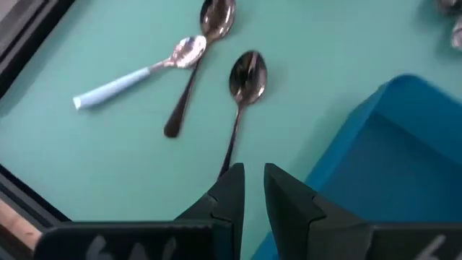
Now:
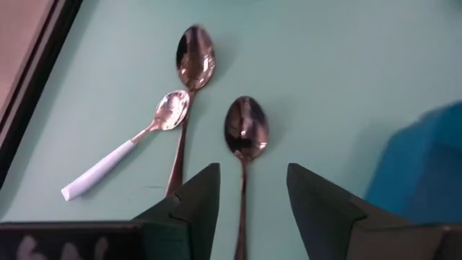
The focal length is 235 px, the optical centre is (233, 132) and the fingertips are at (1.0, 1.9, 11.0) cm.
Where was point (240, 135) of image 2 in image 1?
[243, 81]
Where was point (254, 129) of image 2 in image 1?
[256, 78]
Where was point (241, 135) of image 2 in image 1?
[244, 81]
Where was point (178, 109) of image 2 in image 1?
[194, 52]
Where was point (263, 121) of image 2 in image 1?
[265, 73]
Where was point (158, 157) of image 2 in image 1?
[168, 88]
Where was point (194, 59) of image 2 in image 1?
[219, 9]
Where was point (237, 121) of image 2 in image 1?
[243, 70]
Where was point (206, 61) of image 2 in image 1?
[229, 13]
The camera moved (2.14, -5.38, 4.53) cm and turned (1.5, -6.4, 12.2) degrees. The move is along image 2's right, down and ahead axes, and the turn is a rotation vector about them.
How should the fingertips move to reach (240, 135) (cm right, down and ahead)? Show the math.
Match in image 1: (243, 81)
Lens distortion: small
Corrected for the turn = (243, 81) rotated by (-1.5, 6.4, -12.2) degrees = (259, 83)
Disparity in y = 83 - 135 = -52 px
Pixels from centre = 83 - 132 = -49 px
Depth = (focal length * move down - pixels from centre * move ahead) / disparity = (235 * (-5.38) - (-49) * 4.53) / (-52) = (-1264.3 - (-221.97)) / (-52) = -1042.33 / (-52) = 20.0 cm
Right of the camera = (x - centre x) * depth / focal length = (240 - 233) * 20.0 / 235 = 0.6 cm
Down from the camera = (y - centre y) * depth / focal length = (135 - 132) * 20.0 / 235 = 0.3 cm
From the fingertips = (right, down, depth) - fingertips = (0.6, 0.3, 20.0) - (1.0, 1.9, 11.0) = (-0.4, -1.6, 9.0) cm
Is that point where the fingertips would close? no
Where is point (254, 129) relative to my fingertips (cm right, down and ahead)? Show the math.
Match in image 1: (256, 78)
Lens distortion: small
Corrected for the turn = (256, 78) rotated by (-1.5, 6.4, -12.2) degrees = (271, 77)
Disparity in y = 77 - 129 = -52 px
Pixels from centre = 77 - 132 = -55 px
Depth = (focal length * move down - pixels from centre * move ahead) / disparity = (235 * (-5.38) - (-55) * 4.53) / (-52) = (-1264.3 - (-249.15)) / (-52) = -1015.15 / (-52) = 19.5 cm
Right of the camera = (x - centre x) * depth / focal length = (254 - 233) * 19.5 / 235 = 1.7 cm
Down from the camera = (y - centre y) * depth / focal length = (129 - 132) * 19.5 / 235 = -0.2 cm
From the fingertips = (right, down, depth) - fingertips = (1.7, -0.2, 19.5) - (1.0, 1.9, 11.0) = (0.7, -2.1, 8.5) cm
Is that point where the fingertips would close? no
